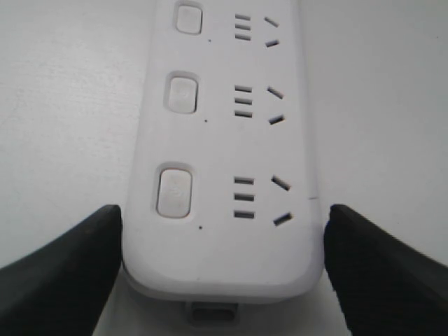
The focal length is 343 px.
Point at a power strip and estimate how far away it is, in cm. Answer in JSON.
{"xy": [225, 259], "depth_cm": 10.9}
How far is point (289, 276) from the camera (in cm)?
11.2
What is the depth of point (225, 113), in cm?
13.5
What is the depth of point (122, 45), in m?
0.181
